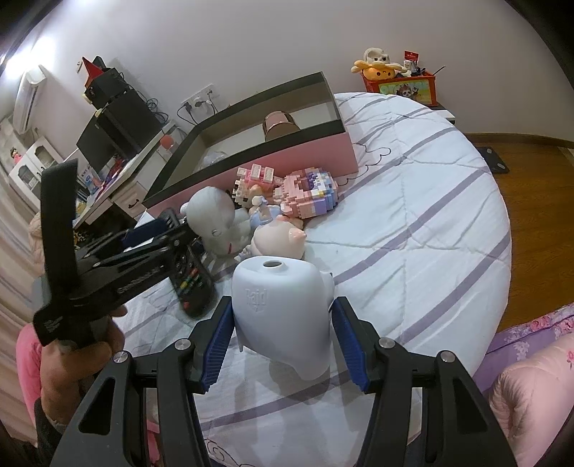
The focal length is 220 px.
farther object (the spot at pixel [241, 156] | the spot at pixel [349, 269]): The spot at pixel [241, 156].
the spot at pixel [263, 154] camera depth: 20 centimeters.
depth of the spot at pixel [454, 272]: 11 centimeters.
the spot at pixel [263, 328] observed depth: 9 centimeters.
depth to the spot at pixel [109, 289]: 10 centimeters.
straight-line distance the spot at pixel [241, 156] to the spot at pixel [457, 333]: 23 centimeters.
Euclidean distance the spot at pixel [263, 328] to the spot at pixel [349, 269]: 8 centimeters.
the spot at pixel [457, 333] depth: 9 centimeters.
